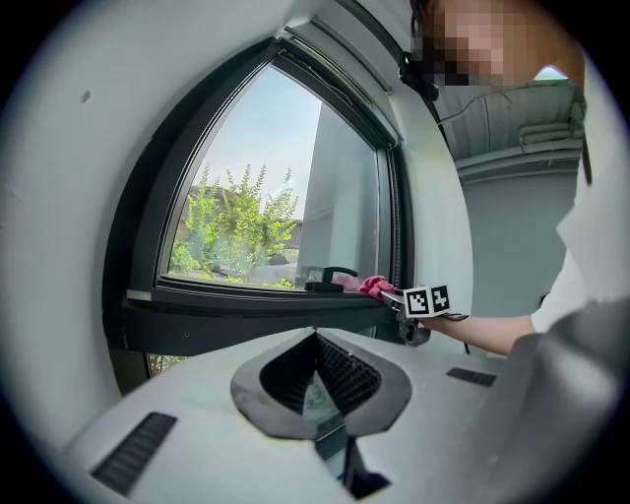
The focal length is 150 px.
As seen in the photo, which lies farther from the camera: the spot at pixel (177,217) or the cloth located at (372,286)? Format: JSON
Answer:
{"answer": "cloth located at (372,286)"}
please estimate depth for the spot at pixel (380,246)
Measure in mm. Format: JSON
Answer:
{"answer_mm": 597}
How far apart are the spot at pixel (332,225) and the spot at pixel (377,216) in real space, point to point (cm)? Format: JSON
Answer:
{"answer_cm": 29.0}
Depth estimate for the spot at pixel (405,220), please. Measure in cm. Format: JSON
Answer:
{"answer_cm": 56.7}
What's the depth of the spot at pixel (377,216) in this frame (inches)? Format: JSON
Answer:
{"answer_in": 25.2}
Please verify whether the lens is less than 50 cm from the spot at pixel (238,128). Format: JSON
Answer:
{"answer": true}
